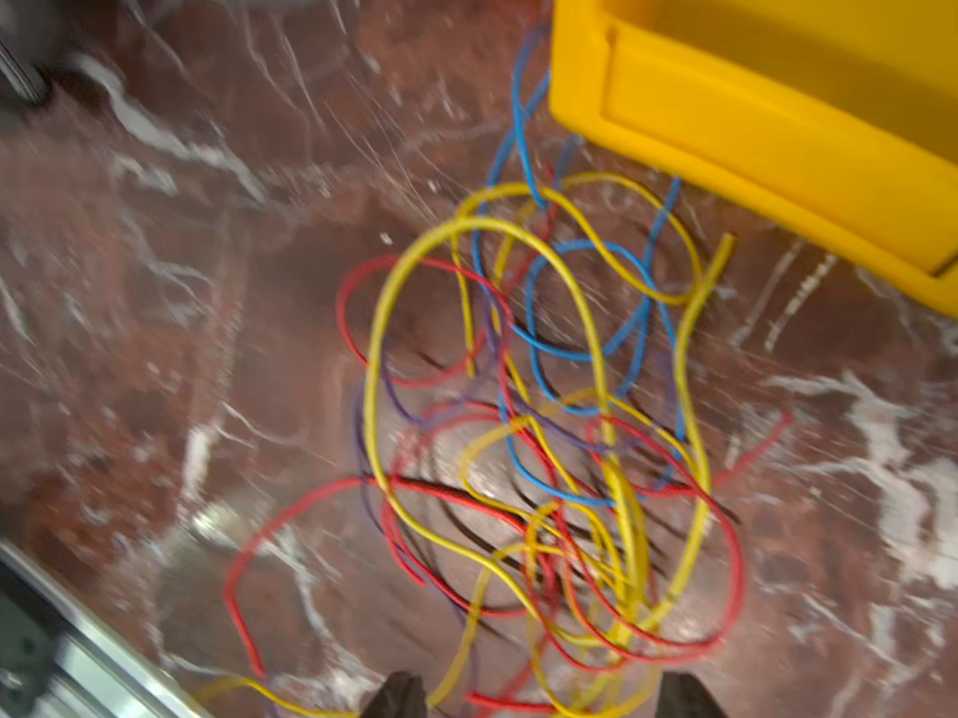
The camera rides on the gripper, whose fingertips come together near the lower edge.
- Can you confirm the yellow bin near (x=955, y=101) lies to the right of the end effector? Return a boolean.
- true
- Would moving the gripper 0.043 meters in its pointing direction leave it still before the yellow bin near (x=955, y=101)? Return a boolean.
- true
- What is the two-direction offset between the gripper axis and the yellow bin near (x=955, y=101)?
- right: 0.111 meters / up: 0.093 meters
